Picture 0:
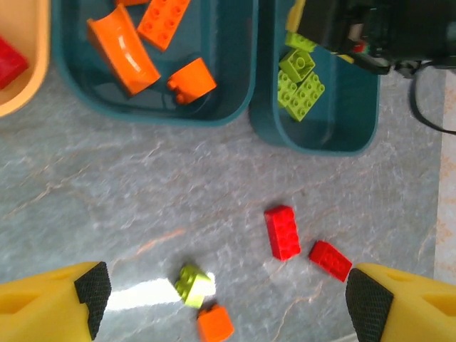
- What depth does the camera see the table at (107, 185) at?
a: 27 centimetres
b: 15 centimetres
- a
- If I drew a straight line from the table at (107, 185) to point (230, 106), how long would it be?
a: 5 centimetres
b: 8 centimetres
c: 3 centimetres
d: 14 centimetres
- d
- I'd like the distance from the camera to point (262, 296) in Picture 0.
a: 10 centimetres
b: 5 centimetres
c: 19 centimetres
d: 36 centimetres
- d
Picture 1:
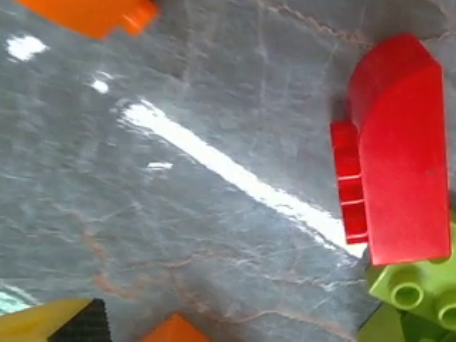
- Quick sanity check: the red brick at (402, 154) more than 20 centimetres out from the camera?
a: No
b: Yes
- a
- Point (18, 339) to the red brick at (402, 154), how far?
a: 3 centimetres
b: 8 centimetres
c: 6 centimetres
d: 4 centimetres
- b
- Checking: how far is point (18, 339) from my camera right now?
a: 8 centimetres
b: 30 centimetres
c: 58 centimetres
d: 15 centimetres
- a
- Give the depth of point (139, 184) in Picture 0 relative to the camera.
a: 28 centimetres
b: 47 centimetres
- a
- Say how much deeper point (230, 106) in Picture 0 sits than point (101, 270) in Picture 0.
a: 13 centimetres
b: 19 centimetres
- b
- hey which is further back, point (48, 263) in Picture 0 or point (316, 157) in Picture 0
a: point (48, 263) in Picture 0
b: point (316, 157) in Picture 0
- b
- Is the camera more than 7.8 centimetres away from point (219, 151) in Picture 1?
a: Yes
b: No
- a
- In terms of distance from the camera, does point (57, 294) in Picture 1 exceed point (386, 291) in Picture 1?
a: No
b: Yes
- b
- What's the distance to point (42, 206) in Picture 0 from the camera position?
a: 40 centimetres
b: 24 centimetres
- b
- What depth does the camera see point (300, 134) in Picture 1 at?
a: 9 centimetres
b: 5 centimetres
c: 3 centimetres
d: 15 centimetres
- d
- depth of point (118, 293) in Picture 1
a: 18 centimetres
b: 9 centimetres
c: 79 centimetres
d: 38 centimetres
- a
